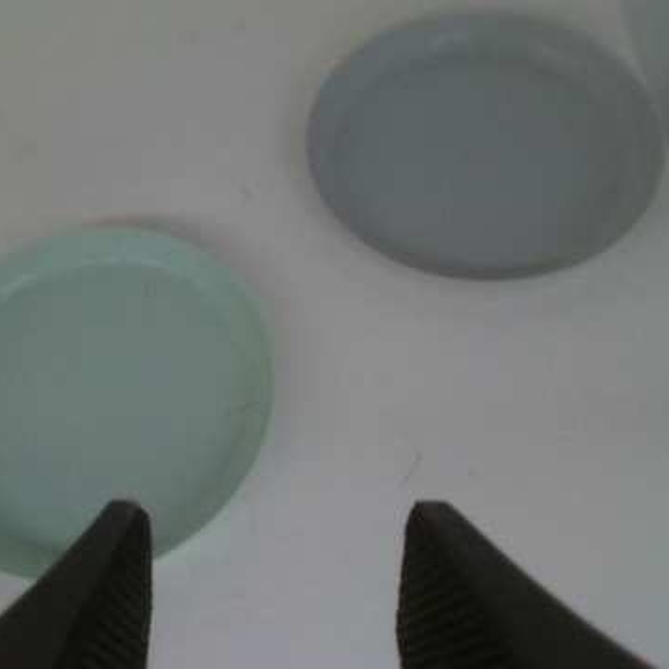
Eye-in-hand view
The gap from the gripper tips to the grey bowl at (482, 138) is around 40.0 cm.
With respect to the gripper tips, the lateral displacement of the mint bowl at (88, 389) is 8.0 cm to the left.
